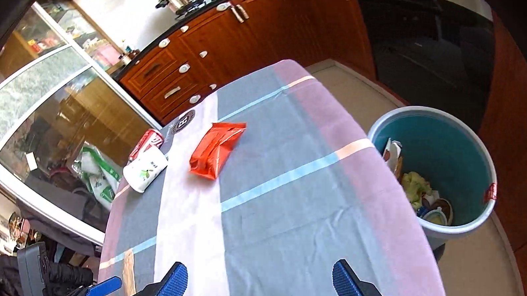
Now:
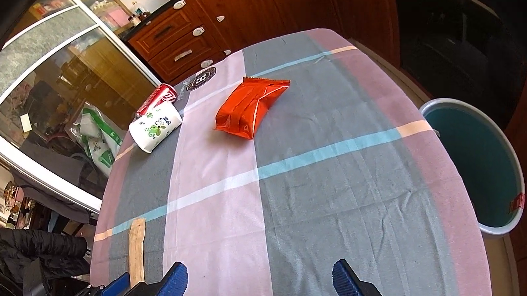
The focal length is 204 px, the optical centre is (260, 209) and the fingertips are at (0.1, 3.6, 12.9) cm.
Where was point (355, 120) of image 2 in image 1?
[300, 151]
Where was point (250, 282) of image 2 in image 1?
[214, 293]
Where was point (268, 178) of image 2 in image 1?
[227, 210]
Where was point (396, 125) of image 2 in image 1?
[334, 150]
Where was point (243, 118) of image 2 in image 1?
[209, 162]
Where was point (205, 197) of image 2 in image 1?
[184, 229]
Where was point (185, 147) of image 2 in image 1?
[170, 187]
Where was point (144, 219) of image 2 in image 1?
[139, 248]
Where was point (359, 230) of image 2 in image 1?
[295, 247]
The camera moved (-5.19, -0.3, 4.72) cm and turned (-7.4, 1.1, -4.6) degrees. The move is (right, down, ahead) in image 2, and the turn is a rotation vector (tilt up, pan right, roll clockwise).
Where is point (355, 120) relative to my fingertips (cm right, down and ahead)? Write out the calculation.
In image 1: (300, 151)
Lens distortion: too large to triangulate
Depth ≈ 18.8 cm
Right of the camera ≈ 10.3 cm
Down from the camera ≈ -9.6 cm
From the fingertips = (right, down, depth) − fingertips = (10.3, -9.6, 18.8) − (0.1, 3.6, 12.9) = (10.2, -13.2, 5.9) cm
Between the fingers? no
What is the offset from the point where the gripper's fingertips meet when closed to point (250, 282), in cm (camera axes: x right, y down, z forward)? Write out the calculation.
In image 1: (214, 293)
Lens distortion: too large to triangulate
Depth ≈ 16.9 cm
Right of the camera ≈ -0.9 cm
Down from the camera ≈ 6.3 cm
From the fingertips = (right, down, depth) − fingertips = (-0.9, 6.3, 16.9) − (0.1, 3.6, 12.9) = (-1.0, 2.7, 4.0) cm
Between the fingers? no
